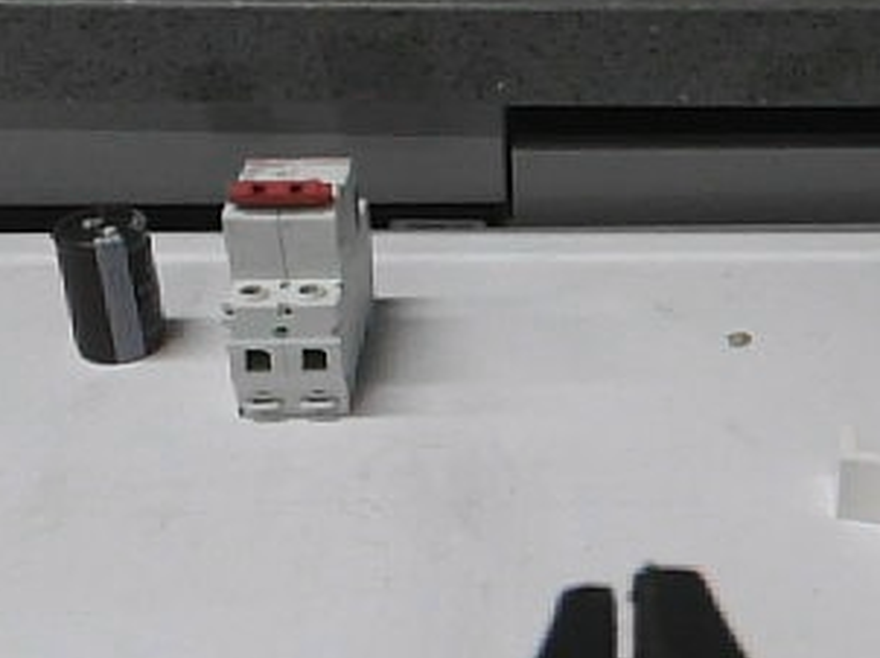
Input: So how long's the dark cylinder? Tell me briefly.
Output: Roughly 5 cm at its longest.
